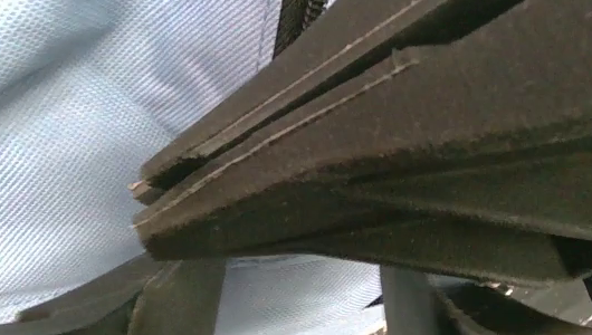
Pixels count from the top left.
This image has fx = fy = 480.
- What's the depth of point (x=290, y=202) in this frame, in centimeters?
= 7.2
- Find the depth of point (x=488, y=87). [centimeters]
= 4.9
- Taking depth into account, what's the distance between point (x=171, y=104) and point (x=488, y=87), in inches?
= 3.5
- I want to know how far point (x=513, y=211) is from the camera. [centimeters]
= 7.0
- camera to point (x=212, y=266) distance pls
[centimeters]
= 12.2
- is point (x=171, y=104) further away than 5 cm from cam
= Yes.
